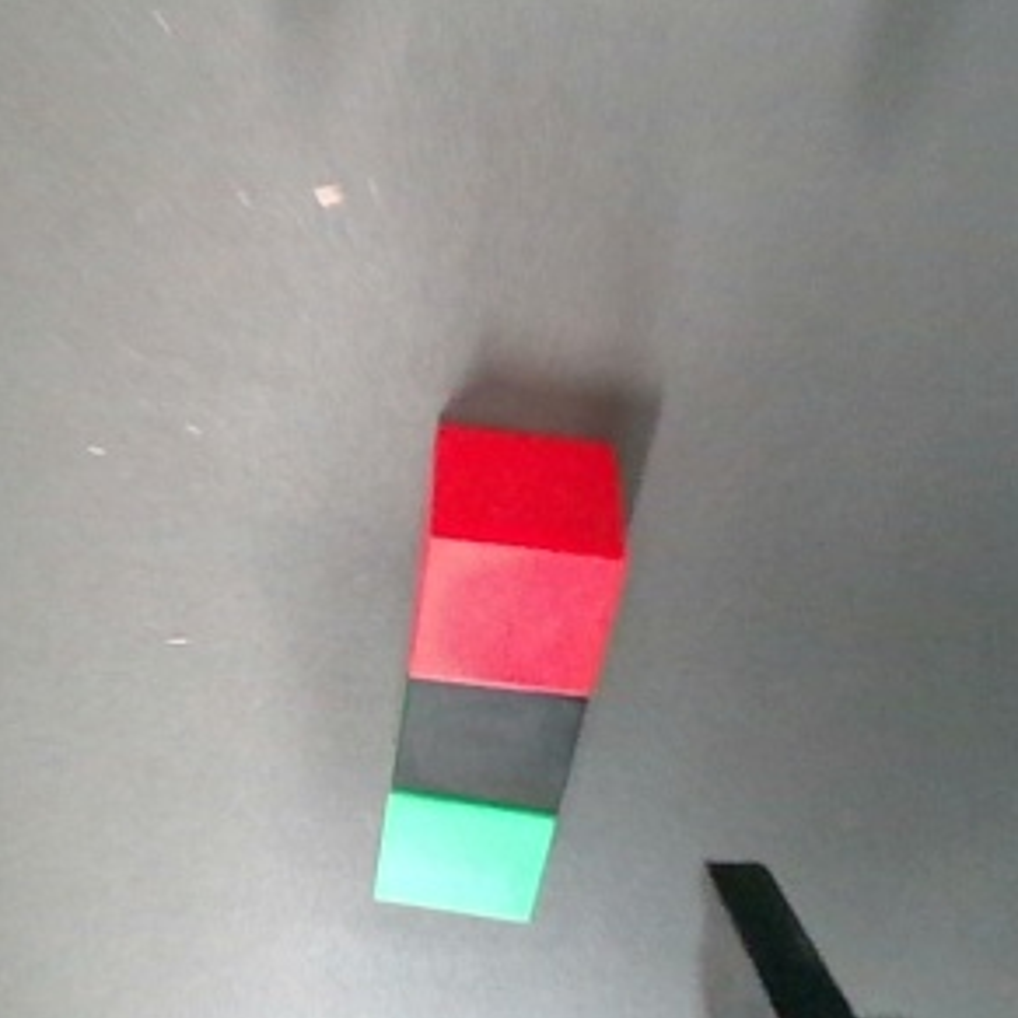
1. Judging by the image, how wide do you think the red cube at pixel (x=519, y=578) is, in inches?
1.4 inches
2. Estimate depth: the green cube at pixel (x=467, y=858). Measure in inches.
11.4 inches
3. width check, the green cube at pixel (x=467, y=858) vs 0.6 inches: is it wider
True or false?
true
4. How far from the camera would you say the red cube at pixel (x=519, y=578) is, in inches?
9.5 inches
